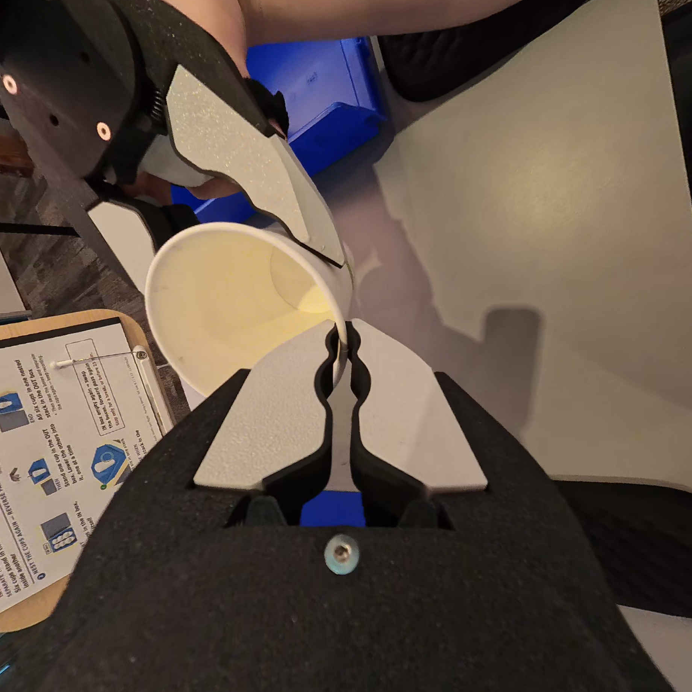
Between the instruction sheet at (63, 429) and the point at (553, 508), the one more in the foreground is the point at (553, 508).
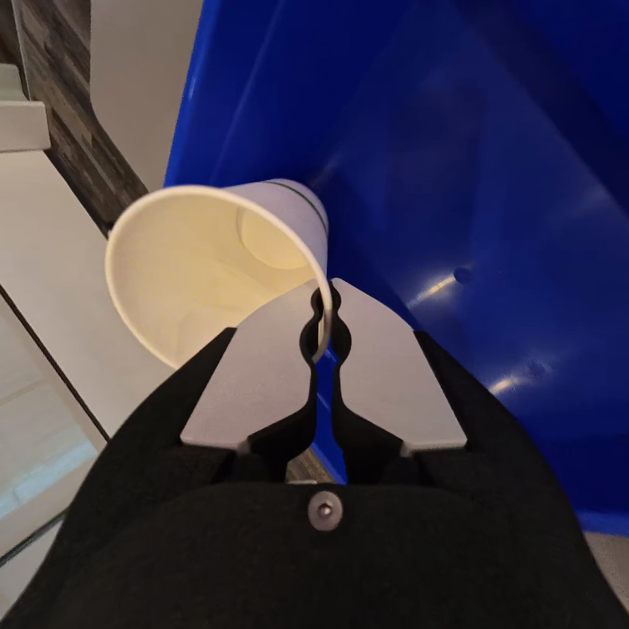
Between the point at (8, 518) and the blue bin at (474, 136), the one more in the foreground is the blue bin at (474, 136).
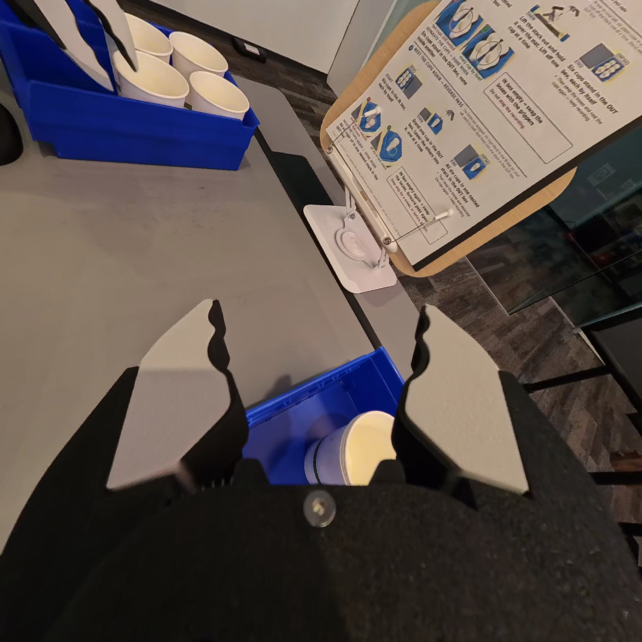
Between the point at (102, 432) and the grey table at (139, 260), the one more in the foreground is the point at (102, 432).
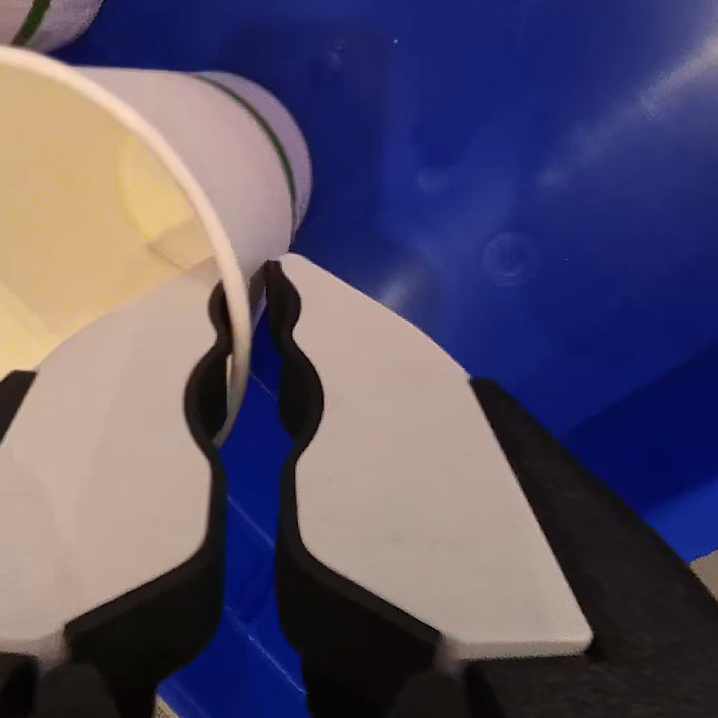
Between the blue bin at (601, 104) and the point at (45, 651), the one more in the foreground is the point at (45, 651).
